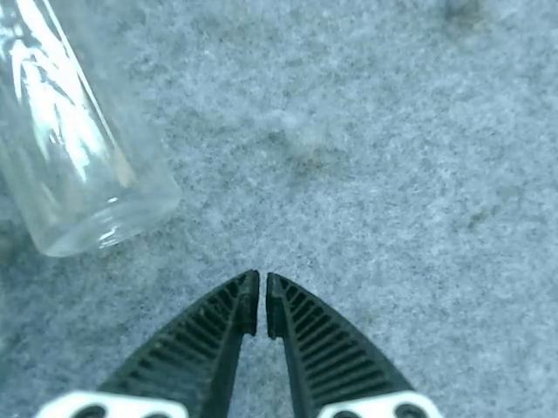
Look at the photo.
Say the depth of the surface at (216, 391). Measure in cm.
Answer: ~8.4 cm
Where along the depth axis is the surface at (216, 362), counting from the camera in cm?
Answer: ~8.6 cm
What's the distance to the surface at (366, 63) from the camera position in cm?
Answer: ~14.8 cm
